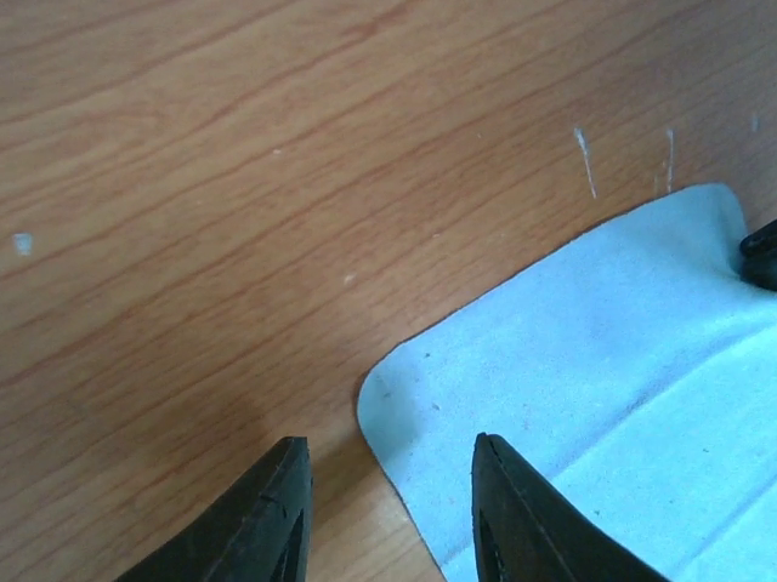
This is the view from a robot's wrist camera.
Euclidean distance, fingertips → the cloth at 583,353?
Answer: 0.062 m.
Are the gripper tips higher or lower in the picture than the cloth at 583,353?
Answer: Lower.
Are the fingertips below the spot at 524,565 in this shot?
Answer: No.
